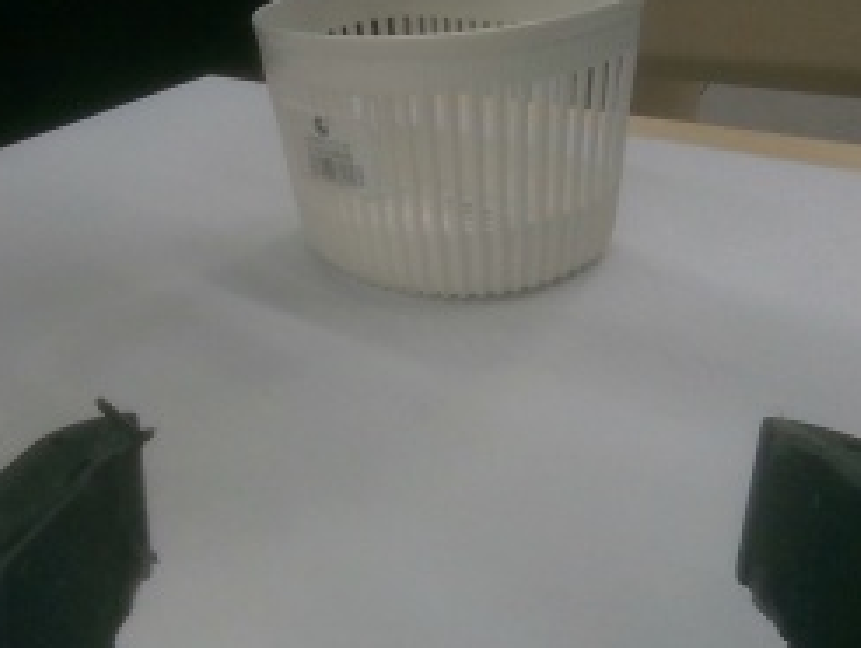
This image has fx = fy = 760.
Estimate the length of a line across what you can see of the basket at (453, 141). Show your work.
Real size ≈ 13.4 cm
Edges: (281, 140), (624, 140)
Size in the image = 624 − 281 = 343 px
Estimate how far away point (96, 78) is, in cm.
64.0
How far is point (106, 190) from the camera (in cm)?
43.2
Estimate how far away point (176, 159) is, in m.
0.463
